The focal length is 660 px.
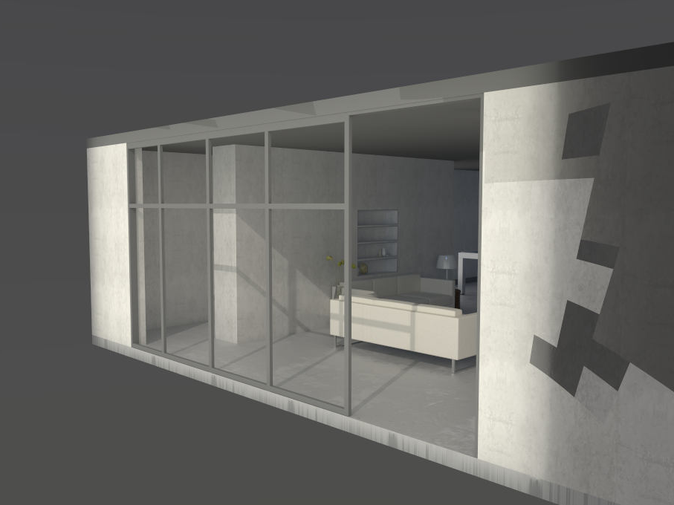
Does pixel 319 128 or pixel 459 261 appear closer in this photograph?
pixel 319 128

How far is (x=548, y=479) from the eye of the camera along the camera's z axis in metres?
4.22

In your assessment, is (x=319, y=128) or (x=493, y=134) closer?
(x=493, y=134)

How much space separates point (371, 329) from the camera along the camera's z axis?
25.1 feet

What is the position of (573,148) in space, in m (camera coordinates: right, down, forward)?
(1.42, -0.63, 3.99)

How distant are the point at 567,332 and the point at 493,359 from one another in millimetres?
568

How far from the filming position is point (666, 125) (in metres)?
3.62

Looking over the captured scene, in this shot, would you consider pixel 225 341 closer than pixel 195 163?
Yes

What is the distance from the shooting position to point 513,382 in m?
4.36

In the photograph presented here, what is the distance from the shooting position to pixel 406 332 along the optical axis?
728 cm

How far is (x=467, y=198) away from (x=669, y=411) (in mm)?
11191

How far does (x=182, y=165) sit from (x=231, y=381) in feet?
13.1

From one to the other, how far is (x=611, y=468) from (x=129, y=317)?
5899 millimetres

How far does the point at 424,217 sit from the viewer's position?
10.9 meters

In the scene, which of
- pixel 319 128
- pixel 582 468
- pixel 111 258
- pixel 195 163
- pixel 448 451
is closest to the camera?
pixel 582 468

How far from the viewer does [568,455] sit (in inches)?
162

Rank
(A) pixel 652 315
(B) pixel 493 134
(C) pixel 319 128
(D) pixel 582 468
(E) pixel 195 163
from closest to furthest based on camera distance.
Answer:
(A) pixel 652 315 → (D) pixel 582 468 → (B) pixel 493 134 → (C) pixel 319 128 → (E) pixel 195 163

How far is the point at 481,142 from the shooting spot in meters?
4.44

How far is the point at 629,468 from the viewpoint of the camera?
152 inches

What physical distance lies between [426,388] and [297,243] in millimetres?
3298

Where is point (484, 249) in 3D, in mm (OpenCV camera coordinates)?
(995, -22, 4460)

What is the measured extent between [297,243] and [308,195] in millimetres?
672

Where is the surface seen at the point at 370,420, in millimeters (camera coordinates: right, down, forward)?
(272, 1373, 5376)
